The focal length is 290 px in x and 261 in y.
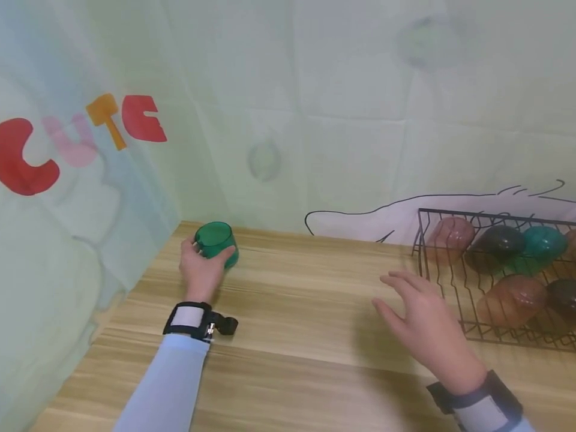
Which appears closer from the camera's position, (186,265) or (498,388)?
(498,388)

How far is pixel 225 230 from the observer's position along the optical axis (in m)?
0.614

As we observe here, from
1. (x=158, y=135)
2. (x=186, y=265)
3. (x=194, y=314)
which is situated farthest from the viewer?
(x=158, y=135)

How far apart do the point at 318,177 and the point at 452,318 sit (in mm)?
343

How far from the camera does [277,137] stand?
51.8cm

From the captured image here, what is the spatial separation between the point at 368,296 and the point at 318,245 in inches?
6.80

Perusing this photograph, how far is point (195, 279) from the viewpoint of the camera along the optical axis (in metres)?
0.507

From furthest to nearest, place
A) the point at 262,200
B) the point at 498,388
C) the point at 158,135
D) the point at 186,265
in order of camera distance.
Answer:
the point at 262,200 > the point at 158,135 > the point at 186,265 > the point at 498,388

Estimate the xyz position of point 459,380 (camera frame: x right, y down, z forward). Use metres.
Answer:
(0.193, 0.206, 0.314)

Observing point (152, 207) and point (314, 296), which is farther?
point (152, 207)

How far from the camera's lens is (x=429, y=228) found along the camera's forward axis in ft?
1.956

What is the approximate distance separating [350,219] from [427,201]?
0.166 metres

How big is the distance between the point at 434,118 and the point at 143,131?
0.514m

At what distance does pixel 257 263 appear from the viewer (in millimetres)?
661

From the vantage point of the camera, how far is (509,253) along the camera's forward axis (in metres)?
0.504

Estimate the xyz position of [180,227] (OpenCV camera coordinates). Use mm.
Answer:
(-267, 31, 764)

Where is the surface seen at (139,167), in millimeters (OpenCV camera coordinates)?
(-283, -104, 594)

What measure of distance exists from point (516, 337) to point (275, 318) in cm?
41.1

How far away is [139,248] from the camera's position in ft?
2.081

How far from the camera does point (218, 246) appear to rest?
1.979ft

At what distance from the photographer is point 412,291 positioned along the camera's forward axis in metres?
0.373

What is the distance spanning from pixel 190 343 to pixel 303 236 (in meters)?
0.353

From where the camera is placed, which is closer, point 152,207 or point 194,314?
point 194,314
